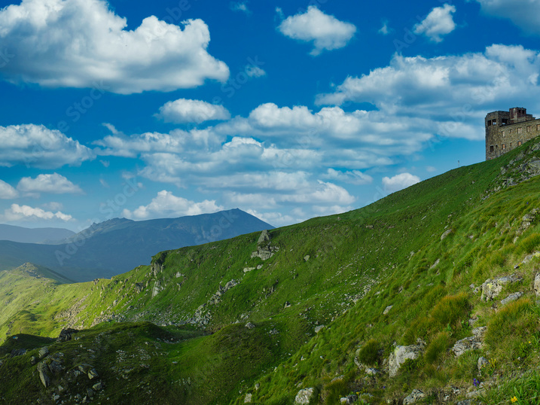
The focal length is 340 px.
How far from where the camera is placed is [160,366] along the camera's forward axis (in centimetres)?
6360

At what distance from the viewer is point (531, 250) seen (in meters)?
18.2

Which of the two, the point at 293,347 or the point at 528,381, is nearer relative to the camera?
the point at 528,381

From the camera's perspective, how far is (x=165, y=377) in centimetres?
5974

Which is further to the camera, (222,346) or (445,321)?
(222,346)

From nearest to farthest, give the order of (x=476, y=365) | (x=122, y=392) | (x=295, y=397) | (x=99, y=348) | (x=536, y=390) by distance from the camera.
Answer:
1. (x=536, y=390)
2. (x=476, y=365)
3. (x=295, y=397)
4. (x=122, y=392)
5. (x=99, y=348)

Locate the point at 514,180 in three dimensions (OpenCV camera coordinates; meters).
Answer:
(54.92, -4.99, 78.08)

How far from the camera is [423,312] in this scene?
21059mm

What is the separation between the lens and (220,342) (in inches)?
2616

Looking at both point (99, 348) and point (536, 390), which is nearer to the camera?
point (536, 390)

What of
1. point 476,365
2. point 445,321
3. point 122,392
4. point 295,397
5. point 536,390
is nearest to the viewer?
point 536,390

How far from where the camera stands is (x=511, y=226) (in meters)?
23.7

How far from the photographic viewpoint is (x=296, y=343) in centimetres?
6178

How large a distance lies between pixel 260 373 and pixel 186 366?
50.5 ft

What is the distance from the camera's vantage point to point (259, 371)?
57.3m

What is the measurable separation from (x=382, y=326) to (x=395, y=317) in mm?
1242

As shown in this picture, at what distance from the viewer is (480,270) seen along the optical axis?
20083 mm

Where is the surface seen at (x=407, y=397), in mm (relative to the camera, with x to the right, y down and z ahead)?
(5717, 8094, 14315)

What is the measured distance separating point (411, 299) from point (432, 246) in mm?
13881

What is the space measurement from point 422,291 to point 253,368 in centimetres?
4204

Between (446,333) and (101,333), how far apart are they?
271 ft

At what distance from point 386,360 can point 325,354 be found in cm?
1262

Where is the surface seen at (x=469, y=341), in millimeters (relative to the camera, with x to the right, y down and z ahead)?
(8648, 6032, 14997)
